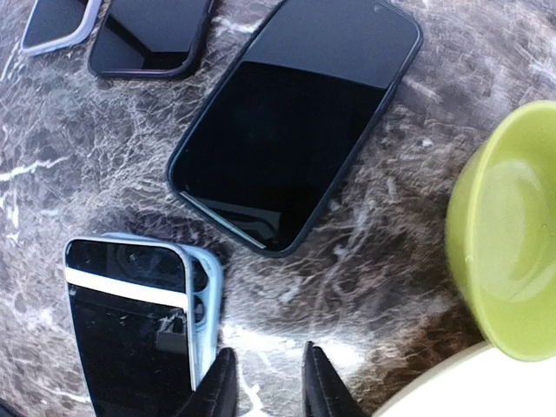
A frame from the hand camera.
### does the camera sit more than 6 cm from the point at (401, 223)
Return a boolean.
True

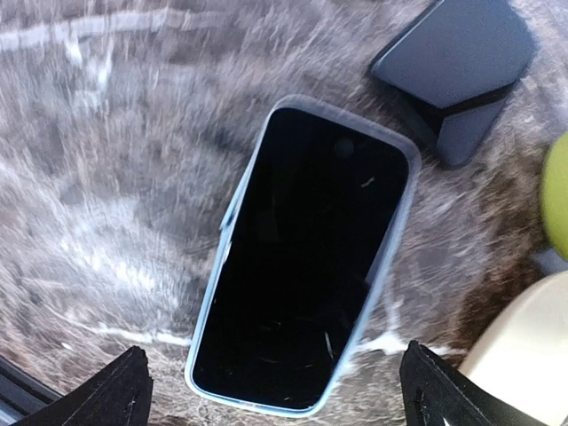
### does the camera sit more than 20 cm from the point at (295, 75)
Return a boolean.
False

